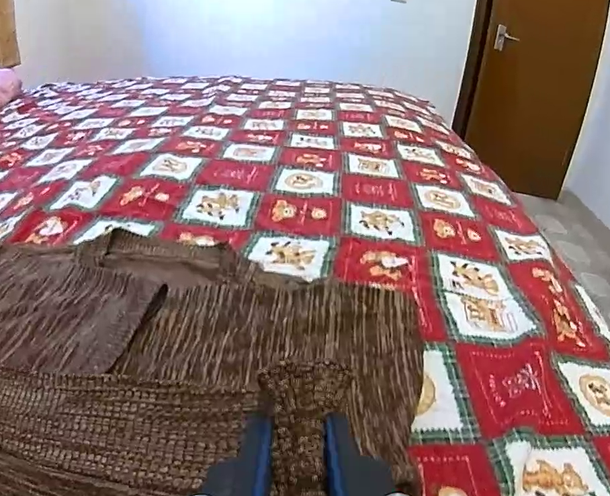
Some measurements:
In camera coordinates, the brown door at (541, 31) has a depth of 184.2 cm.
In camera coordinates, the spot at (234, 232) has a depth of 43.5 cm.
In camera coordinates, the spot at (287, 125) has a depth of 80.6 cm.
